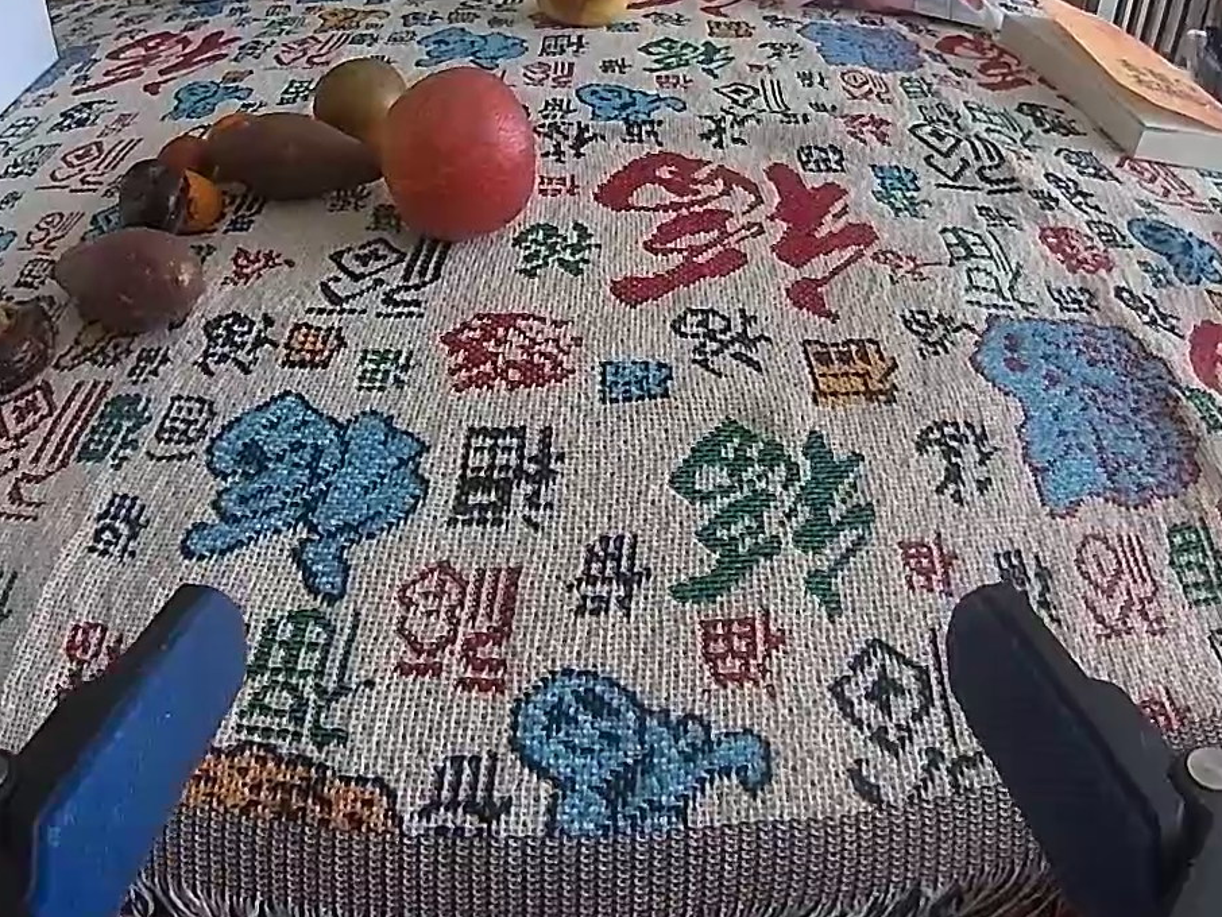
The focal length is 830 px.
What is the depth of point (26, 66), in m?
0.500
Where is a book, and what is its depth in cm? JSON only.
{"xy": [1152, 107], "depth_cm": 41.8}
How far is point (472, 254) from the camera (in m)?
0.330
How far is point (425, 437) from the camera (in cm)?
25.6
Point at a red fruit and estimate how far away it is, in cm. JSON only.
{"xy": [455, 131], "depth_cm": 29.7}
